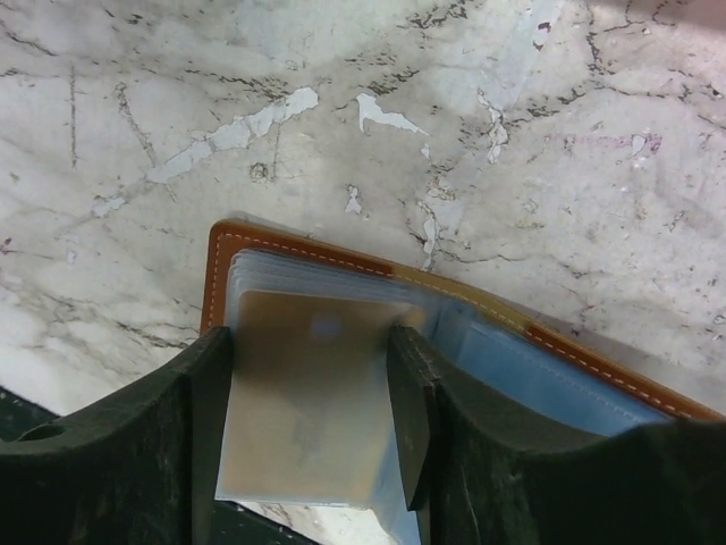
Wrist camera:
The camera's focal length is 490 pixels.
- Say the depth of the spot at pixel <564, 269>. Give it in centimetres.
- 14.1 cm.
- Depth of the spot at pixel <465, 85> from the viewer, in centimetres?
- 12.7 cm.
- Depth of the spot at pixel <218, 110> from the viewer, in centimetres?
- 14.2 cm.
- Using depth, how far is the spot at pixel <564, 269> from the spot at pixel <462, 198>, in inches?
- 1.4 in.
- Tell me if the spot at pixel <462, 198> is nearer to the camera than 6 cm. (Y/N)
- N.
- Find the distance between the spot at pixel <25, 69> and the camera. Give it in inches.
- 5.9 in.
